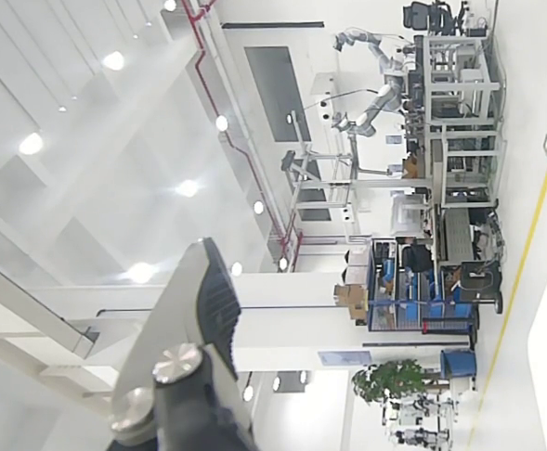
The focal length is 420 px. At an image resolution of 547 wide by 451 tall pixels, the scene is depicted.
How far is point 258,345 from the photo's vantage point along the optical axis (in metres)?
6.41

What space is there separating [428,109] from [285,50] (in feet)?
11.76

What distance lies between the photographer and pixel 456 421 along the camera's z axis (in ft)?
19.28

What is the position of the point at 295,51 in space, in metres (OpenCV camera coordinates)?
(0.397, -2.761, 6.696)

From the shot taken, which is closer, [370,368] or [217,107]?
[370,368]

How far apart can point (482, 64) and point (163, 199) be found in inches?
182.79

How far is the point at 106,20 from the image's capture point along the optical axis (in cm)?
445.0

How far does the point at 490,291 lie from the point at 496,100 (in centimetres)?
207.2

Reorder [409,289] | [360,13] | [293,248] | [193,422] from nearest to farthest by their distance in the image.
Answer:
[193,422] < [409,289] < [360,13] < [293,248]

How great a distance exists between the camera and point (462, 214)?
4.34m

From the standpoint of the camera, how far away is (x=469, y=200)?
4300mm

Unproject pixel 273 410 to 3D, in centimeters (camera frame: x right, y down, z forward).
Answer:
(10.8, 324.8, 779.4)

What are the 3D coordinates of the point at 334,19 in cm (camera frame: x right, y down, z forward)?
(94.1, -314.6, 625.0)

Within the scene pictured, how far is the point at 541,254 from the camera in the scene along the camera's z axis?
263.6cm

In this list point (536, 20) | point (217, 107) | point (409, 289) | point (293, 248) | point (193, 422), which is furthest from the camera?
point (293, 248)

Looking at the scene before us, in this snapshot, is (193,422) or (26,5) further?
(26,5)

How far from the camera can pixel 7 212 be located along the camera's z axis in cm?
490.8

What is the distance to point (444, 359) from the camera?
18.154 feet

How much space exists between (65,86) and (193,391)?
183.52 inches

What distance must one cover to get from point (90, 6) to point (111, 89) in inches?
42.55

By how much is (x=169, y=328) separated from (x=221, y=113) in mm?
7201

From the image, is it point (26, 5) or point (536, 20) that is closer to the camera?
point (536, 20)

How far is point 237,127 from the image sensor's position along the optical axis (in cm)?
725.4
